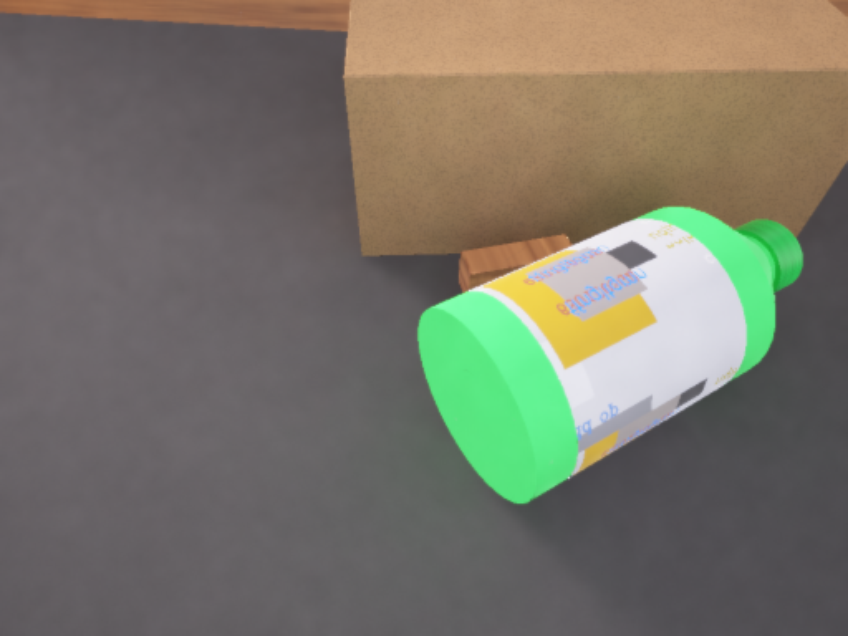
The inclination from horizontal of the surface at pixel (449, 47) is 0 degrees.
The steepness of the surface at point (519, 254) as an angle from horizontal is 1 degree.
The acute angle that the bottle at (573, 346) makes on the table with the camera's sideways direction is 30 degrees.
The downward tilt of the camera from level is 50 degrees.
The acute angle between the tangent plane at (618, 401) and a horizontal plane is 59 degrees.
